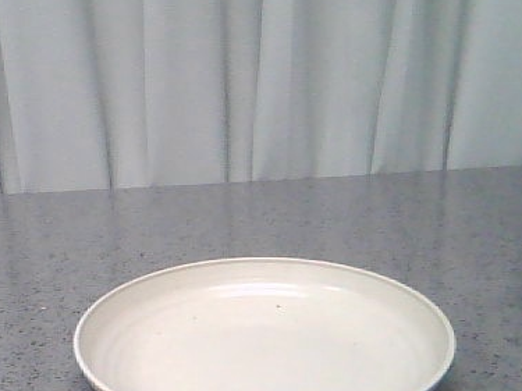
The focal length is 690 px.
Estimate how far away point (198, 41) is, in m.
0.709
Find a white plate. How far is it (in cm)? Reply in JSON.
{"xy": [265, 345], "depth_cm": 39.4}
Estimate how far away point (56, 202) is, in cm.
72.0
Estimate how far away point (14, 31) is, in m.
0.691
